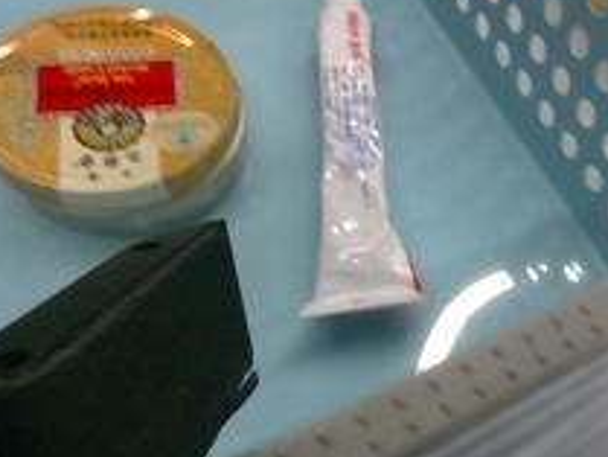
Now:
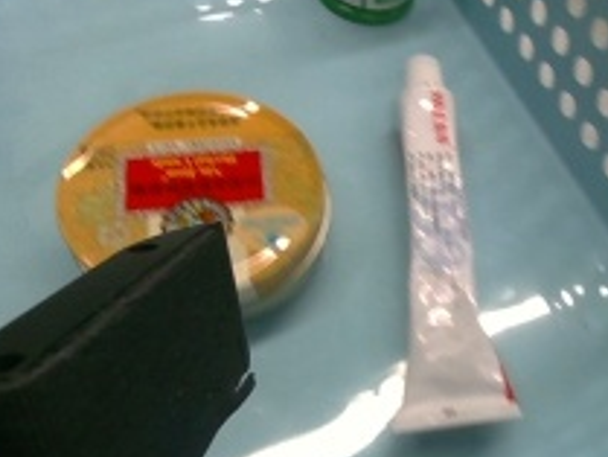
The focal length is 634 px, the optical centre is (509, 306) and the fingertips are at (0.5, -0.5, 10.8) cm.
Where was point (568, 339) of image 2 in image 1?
[479, 243]
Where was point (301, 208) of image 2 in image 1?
[212, 112]
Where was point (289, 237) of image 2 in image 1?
[200, 138]
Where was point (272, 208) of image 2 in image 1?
[183, 112]
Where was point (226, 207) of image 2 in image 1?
[138, 111]
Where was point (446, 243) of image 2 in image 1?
[358, 148]
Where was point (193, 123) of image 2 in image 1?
[106, 34]
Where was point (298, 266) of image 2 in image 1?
[212, 169]
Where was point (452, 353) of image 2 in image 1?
[361, 249]
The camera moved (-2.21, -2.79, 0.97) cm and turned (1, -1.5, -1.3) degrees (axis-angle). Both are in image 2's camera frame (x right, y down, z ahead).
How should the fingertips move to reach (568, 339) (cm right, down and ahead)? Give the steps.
In image 1: (479, 243)
Lens distortion: small
Corrected for the turn = (479, 243) rotated by (-1, 1.5, 1.3) degrees = (497, 254)
Shift in y = 254 - 339 = -85 px
Pixels from centre = 254 - 306 = -52 px
Depth = (focal length * move down - pixels from centre * move ahead) / shift = (634 * (-2.79) - (-52) * 0.97) / (-85) = (-1768.86 - (-50.44)) / (-85) = -1718.42 / (-85) = 20.2 cm
Right of the camera = (x - centre x) * depth / focal length = (568 - 509) * 20.2 / 634 = 1.9 cm
Down from the camera = (y - centre y) * depth / focal length = (339 - 306) * 20.2 / 634 = 1.1 cm
Offset = (right, down, depth) - fingertips = (1.9, 1.1, 20.2) - (0.5, -0.5, 10.8) = (1.4, 1.6, 9.4) cm
Between the fingers? no
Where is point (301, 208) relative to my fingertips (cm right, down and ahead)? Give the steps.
In image 1: (212, 112)
Lens distortion: small
Corrected for the turn = (212, 112) rotated by (-1, 1.5, 1.3) degrees = (238, 120)
Shift in y = 120 - 208 = -88 px
Pixels from centre = 120 - 306 = -186 px
Depth = (focal length * move down - pixels from centre * move ahead) / shift = (634 * (-2.79) - (-186) * 0.97) / (-88) = (-1768.86 - (-180.42)) / (-88) = -1588.44 / (-88) = 18.1 cm
Right of the camera = (x - centre x) * depth / focal length = (301 - 509) * 18.1 / 634 = -5.9 cm
Down from the camera = (y - centre y) * depth / focal length = (208 - 306) * 18.1 / 634 = -2.8 cm
Offset = (right, down, depth) - fingertips = (-5.9, -2.8, 18.1) - (0.5, -0.5, 10.8) = (-6.4, -2.3, 7.3) cm
Between the fingers? no
